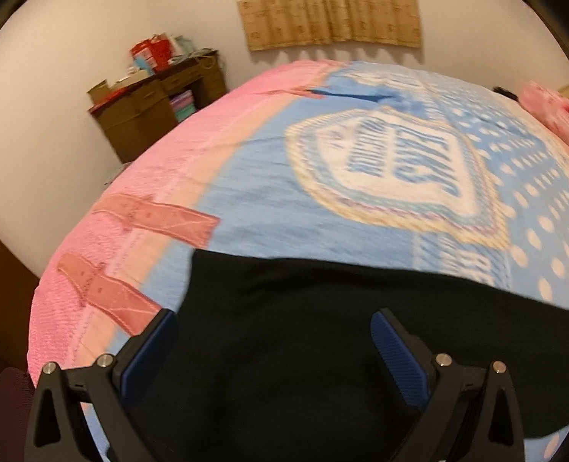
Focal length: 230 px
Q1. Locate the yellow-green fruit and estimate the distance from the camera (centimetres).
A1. I don't see any yellow-green fruit in this image.

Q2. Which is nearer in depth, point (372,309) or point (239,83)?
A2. point (372,309)

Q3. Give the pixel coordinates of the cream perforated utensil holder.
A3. The camera can't see the cream perforated utensil holder from here.

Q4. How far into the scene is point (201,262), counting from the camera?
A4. 20.0 cm

